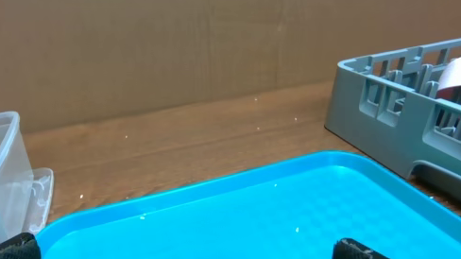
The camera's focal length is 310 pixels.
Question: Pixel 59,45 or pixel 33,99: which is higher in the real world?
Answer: pixel 59,45

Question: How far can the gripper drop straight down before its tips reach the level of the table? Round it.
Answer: roughly 17 centimeters

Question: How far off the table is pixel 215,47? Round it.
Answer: roughly 11 centimeters

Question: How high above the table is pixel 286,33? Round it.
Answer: roughly 11 centimeters

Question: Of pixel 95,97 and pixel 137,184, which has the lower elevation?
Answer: pixel 137,184

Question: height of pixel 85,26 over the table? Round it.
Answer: roughly 17 centimeters

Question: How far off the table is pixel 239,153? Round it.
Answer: roughly 0 centimeters

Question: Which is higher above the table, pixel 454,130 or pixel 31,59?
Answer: pixel 31,59

